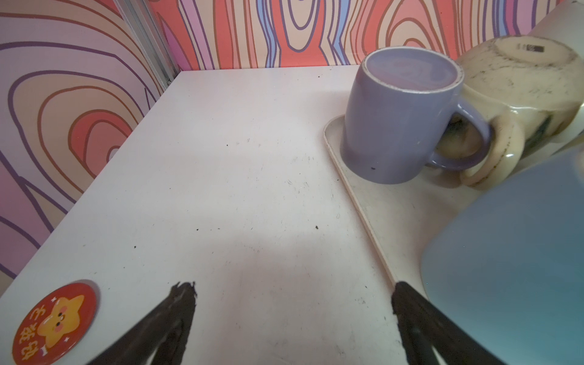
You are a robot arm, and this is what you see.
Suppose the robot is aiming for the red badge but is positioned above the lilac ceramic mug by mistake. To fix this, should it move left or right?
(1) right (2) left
2
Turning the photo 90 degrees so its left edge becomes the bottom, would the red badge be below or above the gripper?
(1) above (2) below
2
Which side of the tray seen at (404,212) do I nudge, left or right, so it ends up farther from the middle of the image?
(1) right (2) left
2
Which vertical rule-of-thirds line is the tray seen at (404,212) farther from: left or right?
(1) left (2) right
1
